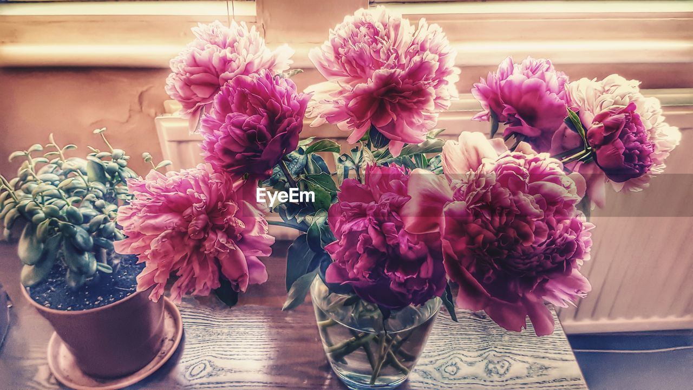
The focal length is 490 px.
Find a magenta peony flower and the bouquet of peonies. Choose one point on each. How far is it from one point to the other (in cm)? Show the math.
Magenta peony flower: pixel (504, 229), depth ~ 34.9 cm
Bouquet of peonies: pixel (390, 177), depth ~ 39.3 cm
Offset in the image plane ~ 8.7 cm
Depth offset = 39.3 - 34.9 = 4.4 cm
Total distance = sqrt(offset in the image plane**2 + depth offset**2) = sqrt(8.7**2 + 4.4**2) = 9.7 cm
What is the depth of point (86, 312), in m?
0.543
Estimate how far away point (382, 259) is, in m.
0.378
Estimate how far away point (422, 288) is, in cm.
37.8
